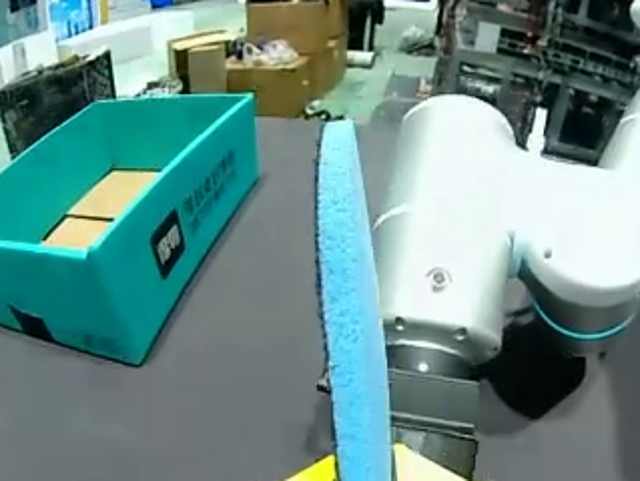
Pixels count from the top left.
Does the insole at (346, 315) appear closer to the camera than point (634, 291) in this picture?
[A] No
[B] Yes
B
Tell which is farther away: the teal shoebox at (101, 245) or point (179, 139).
[A] point (179, 139)
[B] the teal shoebox at (101, 245)
A
Compute the depth of point (354, 103) in camera coordinates.
[A] 1821 millimetres
[B] 3190 millimetres
B
Please compare point (604, 321) and point (289, 181) and say which is nearer to the camera.
[A] point (604, 321)
[B] point (289, 181)
A
From the camera, how far is point (506, 165)?
[A] 72 millimetres
[B] 140 millimetres
[C] 37 millimetres
[D] 272 millimetres
D
How far is point (622, 73) from me, looking through this camera?
[A] 5488 millimetres
[B] 3068 millimetres
[C] 1714 millimetres
[D] 9820 millimetres
C
